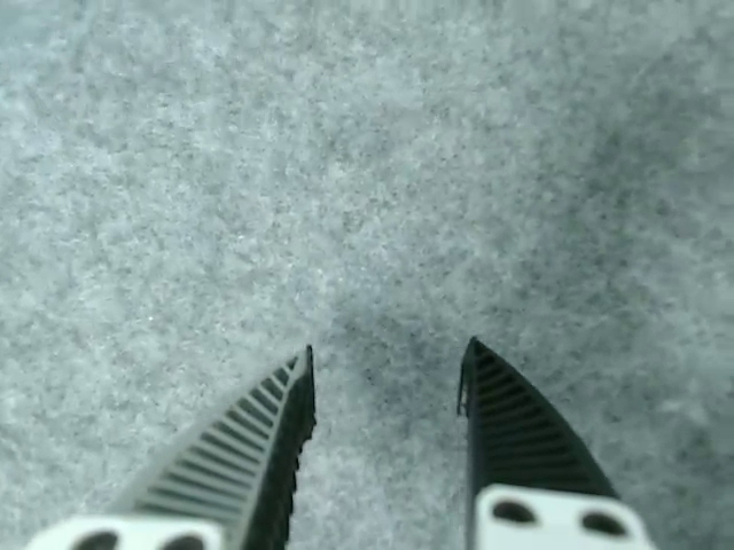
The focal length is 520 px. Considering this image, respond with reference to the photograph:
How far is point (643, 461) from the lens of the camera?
13.7 centimetres

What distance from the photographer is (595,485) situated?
0.08 meters

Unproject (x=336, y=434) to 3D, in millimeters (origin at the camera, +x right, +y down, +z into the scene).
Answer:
(-8, 44, 146)

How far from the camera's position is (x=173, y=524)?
7.1cm

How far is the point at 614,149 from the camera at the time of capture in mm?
131

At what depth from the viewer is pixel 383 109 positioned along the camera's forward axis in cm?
13.4

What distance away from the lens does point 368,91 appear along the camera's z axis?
13.4 centimetres

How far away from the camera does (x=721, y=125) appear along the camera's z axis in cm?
12.6

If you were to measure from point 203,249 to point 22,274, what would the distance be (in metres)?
0.06

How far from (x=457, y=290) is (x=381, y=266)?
0.84 inches

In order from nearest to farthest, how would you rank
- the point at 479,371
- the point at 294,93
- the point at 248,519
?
the point at 248,519, the point at 479,371, the point at 294,93

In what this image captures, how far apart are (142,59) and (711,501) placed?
7.58 inches

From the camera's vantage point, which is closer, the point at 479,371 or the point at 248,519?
the point at 248,519

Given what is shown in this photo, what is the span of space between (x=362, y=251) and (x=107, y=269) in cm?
7.5

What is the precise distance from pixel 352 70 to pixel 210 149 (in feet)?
0.15

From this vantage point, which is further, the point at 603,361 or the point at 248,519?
the point at 603,361

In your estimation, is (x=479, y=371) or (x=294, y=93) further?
(x=294, y=93)

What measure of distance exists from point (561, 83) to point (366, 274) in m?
0.07

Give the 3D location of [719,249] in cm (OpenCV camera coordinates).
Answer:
(8.9, -0.7, 12.9)

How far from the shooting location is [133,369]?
151mm

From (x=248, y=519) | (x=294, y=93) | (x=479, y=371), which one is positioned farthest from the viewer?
(x=294, y=93)

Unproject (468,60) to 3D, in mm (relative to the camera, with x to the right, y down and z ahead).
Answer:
(26, -55, 131)

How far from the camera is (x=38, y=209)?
0.491ft
